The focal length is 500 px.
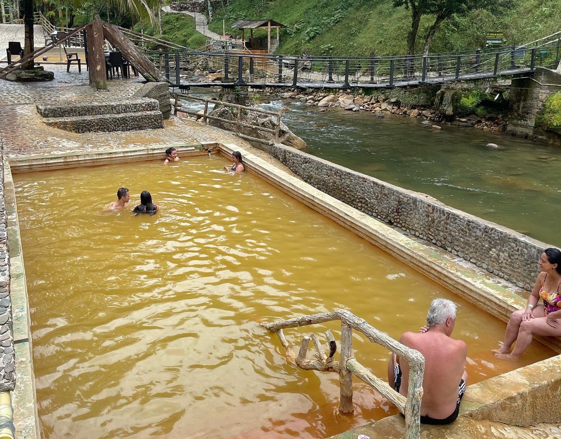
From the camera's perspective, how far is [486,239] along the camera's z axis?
6.97 metres

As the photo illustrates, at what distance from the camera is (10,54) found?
18266mm

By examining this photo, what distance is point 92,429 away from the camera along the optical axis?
400 cm

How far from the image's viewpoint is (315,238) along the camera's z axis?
758 cm

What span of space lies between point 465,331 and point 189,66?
2081cm

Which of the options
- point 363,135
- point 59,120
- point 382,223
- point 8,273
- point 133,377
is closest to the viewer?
point 8,273

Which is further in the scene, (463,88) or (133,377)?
(463,88)

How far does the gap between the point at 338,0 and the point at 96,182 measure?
1270 inches

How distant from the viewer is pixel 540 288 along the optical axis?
491 centimetres

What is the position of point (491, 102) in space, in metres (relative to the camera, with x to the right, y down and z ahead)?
(9.30, -5.15, 22.11)

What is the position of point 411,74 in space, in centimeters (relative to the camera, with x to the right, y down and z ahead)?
(614, -682, 2355)

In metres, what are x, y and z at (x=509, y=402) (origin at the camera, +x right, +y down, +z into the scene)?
(1.77, 1.42, 3.88)

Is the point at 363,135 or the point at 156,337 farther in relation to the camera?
the point at 363,135

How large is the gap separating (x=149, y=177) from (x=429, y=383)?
26.5ft

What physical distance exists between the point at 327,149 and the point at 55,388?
14435mm

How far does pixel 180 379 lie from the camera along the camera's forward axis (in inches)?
180

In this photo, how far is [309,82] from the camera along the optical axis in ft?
54.1

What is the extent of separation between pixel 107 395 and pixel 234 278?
93.2 inches

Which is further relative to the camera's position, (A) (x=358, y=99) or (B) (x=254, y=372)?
(A) (x=358, y=99)

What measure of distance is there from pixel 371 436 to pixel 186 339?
233 centimetres

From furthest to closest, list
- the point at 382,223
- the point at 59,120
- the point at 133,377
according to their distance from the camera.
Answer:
the point at 59,120 → the point at 382,223 → the point at 133,377

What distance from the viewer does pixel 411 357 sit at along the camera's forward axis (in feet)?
10.0

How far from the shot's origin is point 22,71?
17.2 m
